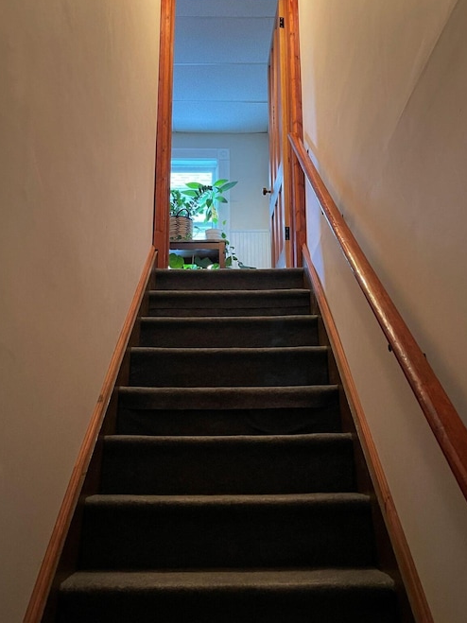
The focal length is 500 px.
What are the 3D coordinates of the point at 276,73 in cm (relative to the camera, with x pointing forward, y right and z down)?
(375, 34, -186)

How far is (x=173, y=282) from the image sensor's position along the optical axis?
2.88m

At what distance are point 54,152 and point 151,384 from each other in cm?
109

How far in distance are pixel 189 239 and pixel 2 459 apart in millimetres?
3252

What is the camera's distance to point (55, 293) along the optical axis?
1.32 meters

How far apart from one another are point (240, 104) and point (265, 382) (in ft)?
14.8

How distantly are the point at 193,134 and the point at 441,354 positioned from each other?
585cm

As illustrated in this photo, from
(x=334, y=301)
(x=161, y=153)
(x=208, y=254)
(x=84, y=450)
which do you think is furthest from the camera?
(x=208, y=254)

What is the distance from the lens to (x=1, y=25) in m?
1.00

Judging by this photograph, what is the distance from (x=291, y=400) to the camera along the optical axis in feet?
6.16

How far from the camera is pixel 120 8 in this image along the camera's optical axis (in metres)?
2.10

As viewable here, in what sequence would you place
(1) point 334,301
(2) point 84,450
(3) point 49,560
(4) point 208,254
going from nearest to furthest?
(3) point 49,560, (2) point 84,450, (1) point 334,301, (4) point 208,254

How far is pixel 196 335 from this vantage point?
92.4 inches

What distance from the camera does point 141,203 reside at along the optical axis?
8.61ft

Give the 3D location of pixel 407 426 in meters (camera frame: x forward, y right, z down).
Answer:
(1.23, 0.43, 0.28)

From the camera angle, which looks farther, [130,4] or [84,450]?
[130,4]

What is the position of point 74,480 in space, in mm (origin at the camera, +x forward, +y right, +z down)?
(1436, -445, 471)

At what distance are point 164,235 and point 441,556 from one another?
7.92 ft

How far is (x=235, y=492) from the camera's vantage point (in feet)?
5.39

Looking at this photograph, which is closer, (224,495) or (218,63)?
(224,495)

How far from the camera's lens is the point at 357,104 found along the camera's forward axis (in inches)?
67.7

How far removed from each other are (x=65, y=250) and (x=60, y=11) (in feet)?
2.19
